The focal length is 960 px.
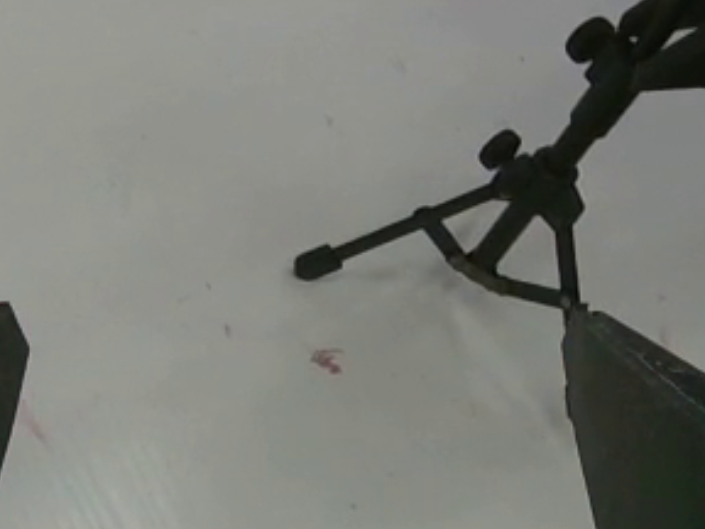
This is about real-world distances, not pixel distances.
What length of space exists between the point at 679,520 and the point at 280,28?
496 millimetres

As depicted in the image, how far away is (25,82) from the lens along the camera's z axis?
0.457m

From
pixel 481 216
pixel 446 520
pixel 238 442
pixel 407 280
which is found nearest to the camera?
pixel 238 442

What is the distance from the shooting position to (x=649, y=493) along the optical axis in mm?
114

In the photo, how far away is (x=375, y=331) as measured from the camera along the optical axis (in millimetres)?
478

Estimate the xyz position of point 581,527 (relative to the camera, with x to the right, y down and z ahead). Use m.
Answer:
(0.111, 0.127, 0.472)

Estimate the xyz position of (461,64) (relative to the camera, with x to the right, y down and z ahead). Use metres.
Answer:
(0.072, -0.132, 0.629)

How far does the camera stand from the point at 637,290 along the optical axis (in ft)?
1.934

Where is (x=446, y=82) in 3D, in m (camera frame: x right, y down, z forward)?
(0.060, -0.117, 0.612)

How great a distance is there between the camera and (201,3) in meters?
0.545

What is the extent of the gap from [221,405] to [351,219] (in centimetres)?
13.8

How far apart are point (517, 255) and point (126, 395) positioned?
0.253 m

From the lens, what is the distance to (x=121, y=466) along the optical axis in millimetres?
381

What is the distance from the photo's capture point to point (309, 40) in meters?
0.572

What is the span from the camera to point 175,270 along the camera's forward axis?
17.39 inches

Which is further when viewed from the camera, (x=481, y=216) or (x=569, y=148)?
(x=481, y=216)

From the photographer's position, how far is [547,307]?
0.544m

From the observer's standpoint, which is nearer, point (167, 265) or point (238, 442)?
point (238, 442)

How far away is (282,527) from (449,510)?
84mm

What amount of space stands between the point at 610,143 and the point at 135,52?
33.5cm

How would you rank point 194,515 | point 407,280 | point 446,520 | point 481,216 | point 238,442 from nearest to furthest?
point 194,515 → point 238,442 → point 446,520 → point 407,280 → point 481,216

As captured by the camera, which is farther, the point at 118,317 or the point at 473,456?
the point at 473,456

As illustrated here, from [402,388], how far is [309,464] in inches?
2.67
